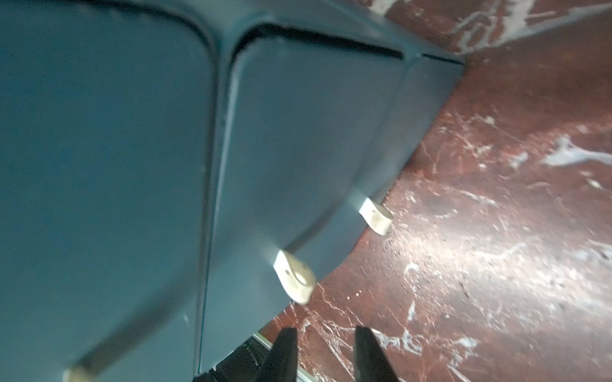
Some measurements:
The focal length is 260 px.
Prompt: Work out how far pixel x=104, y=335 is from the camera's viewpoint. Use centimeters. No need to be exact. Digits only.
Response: 8

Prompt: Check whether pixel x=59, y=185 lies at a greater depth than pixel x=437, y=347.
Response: No

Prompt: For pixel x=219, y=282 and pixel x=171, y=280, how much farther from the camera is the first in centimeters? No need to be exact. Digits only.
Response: 2

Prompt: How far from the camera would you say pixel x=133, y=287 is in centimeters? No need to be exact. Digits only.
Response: 7

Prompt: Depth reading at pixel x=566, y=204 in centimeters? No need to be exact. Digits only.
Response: 13

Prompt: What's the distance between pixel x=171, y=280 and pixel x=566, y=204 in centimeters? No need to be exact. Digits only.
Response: 19

